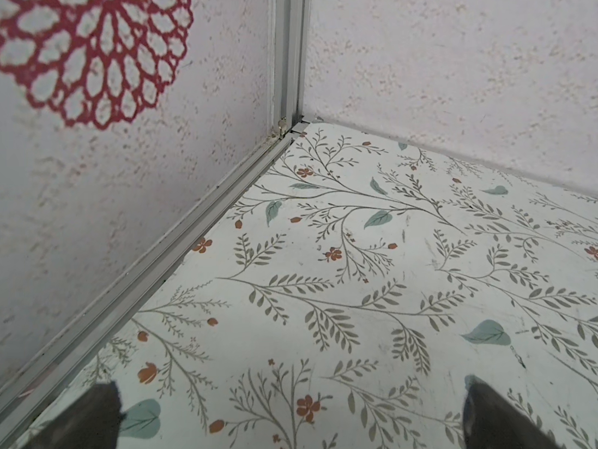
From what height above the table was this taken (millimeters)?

roughly 216 mm

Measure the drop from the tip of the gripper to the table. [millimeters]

roughly 118 mm

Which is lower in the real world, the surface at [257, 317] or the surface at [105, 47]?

the surface at [257, 317]

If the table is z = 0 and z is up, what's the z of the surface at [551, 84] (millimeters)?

roughly 77 mm

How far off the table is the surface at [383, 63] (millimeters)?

roughly 63 mm

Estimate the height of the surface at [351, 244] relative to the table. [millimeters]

roughly 0 mm

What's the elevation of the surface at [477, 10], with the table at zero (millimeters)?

roughly 130 mm

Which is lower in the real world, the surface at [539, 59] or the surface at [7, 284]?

the surface at [7, 284]

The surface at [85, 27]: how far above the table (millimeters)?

roughly 143 mm

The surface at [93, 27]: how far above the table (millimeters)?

roughly 142 mm

